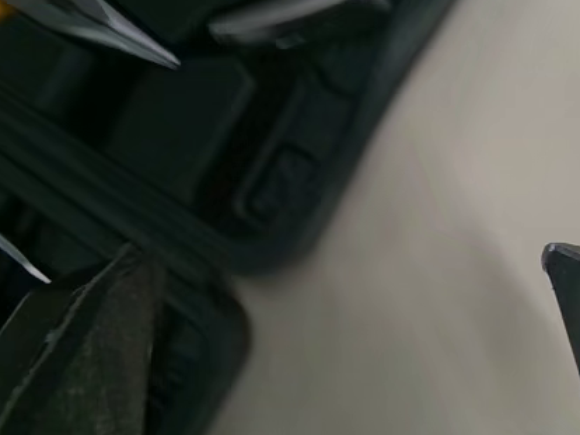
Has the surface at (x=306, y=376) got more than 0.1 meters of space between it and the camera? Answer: yes
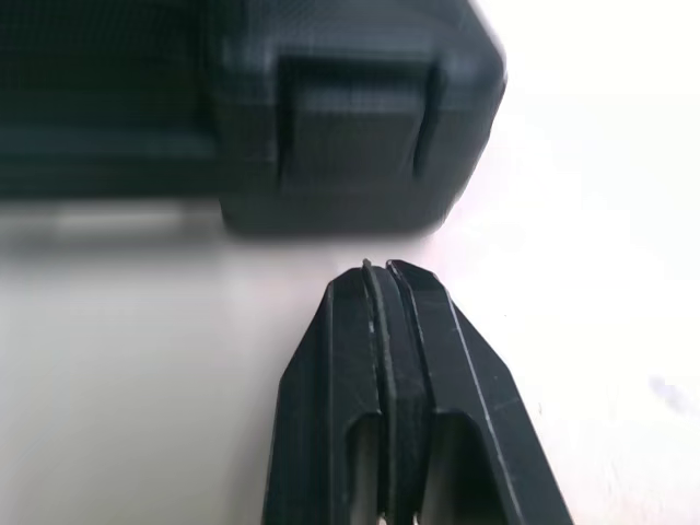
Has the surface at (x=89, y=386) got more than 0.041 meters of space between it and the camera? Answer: yes
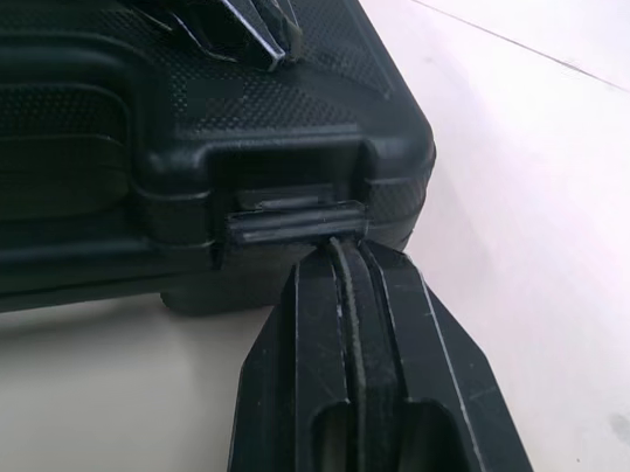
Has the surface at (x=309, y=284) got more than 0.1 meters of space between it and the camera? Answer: no
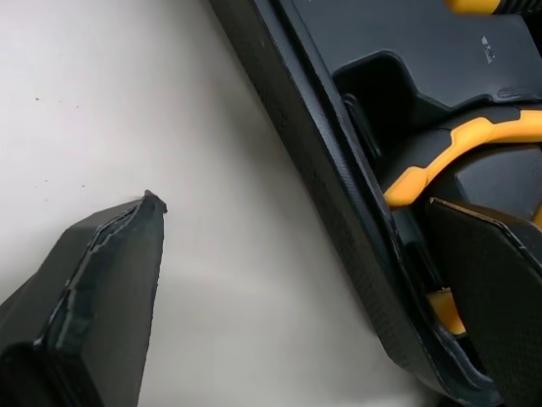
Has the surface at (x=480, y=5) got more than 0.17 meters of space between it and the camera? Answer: no
